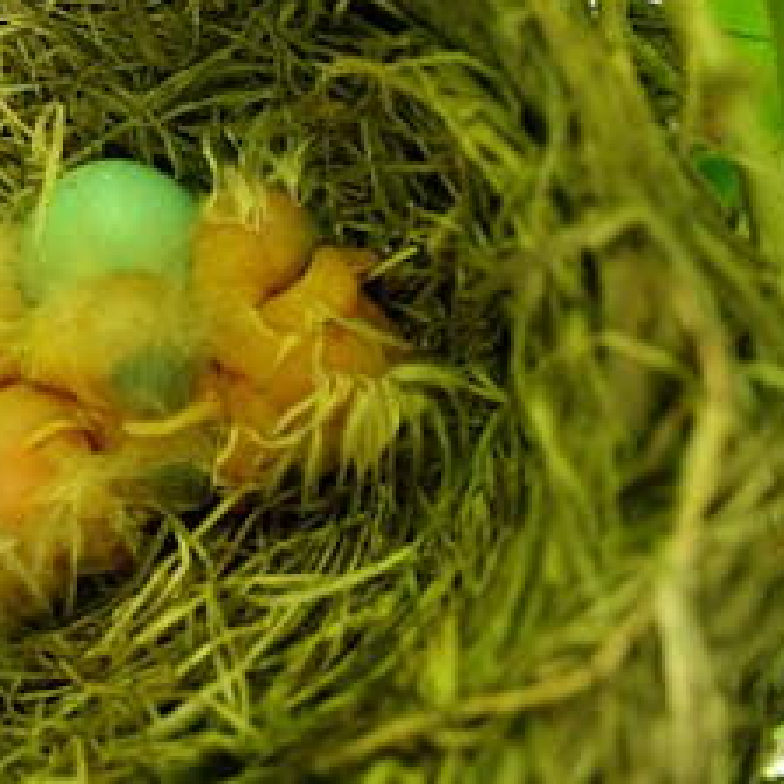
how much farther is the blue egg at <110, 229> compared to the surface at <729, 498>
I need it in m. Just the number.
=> 0.095
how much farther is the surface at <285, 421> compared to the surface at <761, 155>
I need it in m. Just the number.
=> 0.068
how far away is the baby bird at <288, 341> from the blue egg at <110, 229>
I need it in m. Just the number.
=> 0.026
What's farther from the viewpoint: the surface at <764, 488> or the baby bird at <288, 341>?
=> baby bird at <288, 341>
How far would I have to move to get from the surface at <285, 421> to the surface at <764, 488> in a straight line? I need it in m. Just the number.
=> 0.092
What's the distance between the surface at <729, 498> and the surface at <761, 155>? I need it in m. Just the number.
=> 0.038
